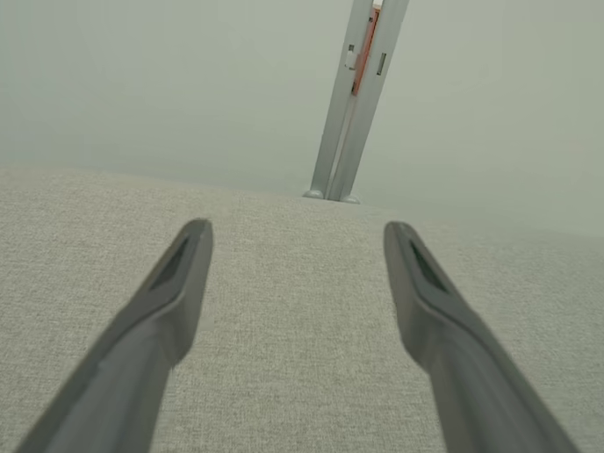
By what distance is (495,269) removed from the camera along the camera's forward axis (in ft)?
1.361

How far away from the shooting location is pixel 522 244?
19.30 inches

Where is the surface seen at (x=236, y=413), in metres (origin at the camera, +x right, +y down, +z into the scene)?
(-0.035, 0.099, 0.230)

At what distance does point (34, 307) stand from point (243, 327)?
13.0cm

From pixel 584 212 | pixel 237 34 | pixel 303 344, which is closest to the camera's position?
pixel 303 344

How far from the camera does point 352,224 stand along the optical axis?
0.448m

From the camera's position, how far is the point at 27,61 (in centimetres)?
64.1

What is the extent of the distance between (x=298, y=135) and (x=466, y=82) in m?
0.303

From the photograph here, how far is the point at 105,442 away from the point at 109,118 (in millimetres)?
739

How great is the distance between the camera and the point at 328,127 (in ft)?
2.496

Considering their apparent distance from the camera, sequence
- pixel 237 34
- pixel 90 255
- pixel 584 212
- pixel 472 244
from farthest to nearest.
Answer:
pixel 584 212 → pixel 237 34 → pixel 472 244 → pixel 90 255

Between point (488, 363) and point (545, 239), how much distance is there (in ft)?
1.728

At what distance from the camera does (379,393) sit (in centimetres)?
26.0

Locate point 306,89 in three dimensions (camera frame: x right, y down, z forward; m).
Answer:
(0.009, -0.232, 0.722)

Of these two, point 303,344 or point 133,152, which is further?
point 133,152

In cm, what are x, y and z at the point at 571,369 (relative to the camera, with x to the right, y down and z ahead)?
(19.3, 10.2, 31.4)

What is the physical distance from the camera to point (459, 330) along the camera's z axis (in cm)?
7.6

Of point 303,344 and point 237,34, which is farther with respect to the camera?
point 237,34

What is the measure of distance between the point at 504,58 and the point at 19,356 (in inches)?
31.04

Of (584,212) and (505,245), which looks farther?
(584,212)

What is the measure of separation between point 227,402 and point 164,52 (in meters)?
0.594

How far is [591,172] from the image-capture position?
86.4cm

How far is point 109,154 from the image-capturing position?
28.97 inches
